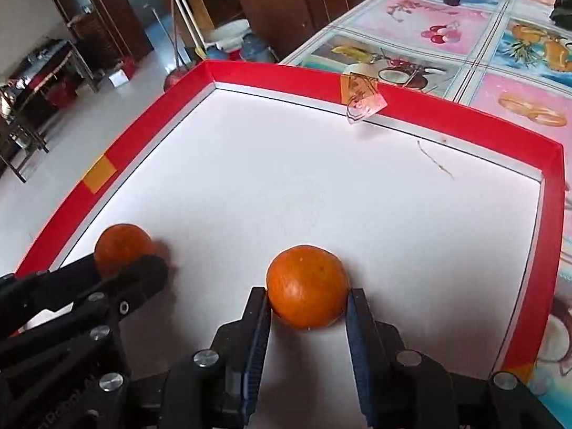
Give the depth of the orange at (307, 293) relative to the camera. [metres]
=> 0.111 metres
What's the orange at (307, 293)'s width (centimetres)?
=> 3.0 centimetres
